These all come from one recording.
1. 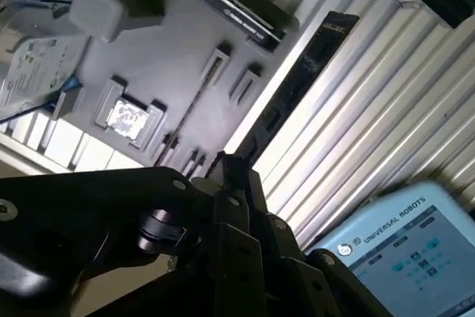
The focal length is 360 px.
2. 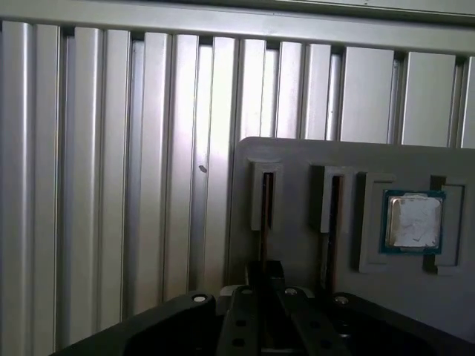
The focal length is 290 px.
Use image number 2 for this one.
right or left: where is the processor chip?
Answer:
Right
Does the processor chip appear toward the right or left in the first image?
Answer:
Left
